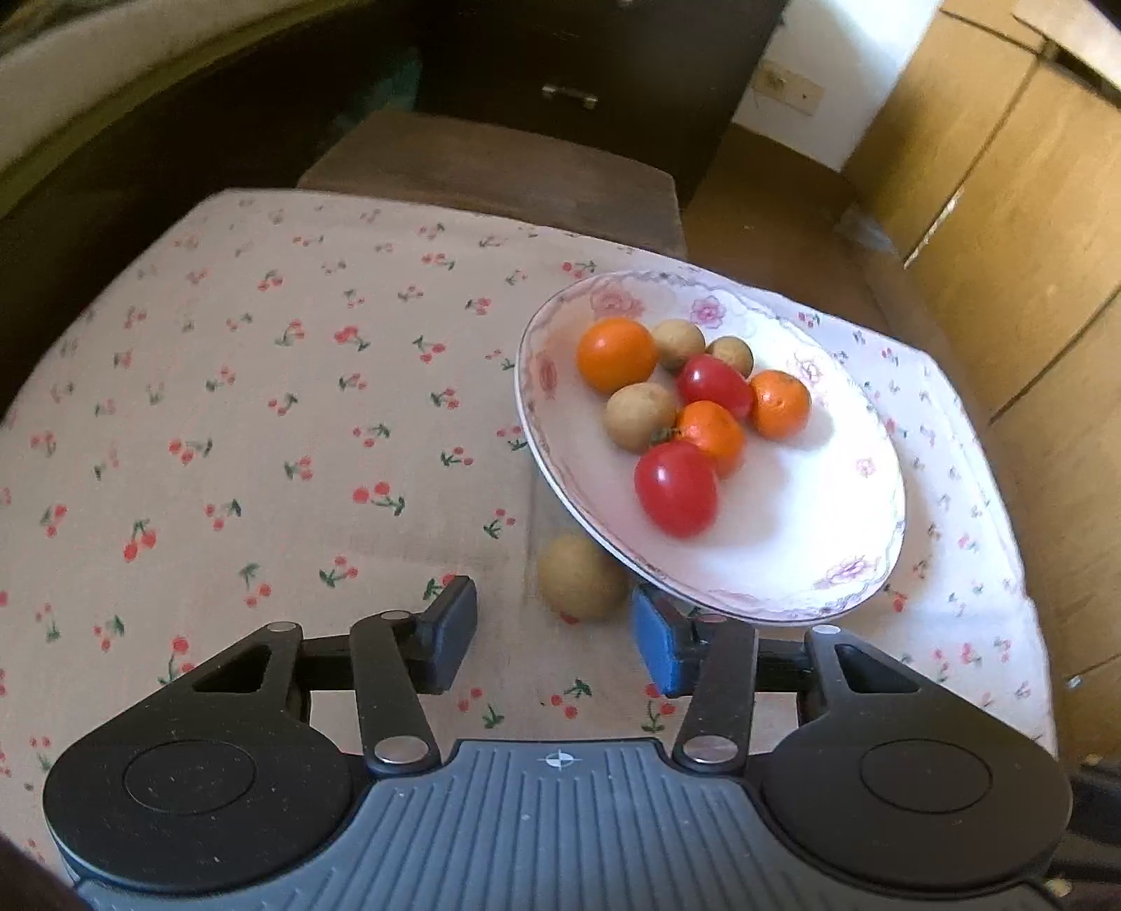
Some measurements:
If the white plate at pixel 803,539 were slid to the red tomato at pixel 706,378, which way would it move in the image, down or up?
up

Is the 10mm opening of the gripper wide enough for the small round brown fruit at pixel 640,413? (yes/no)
no

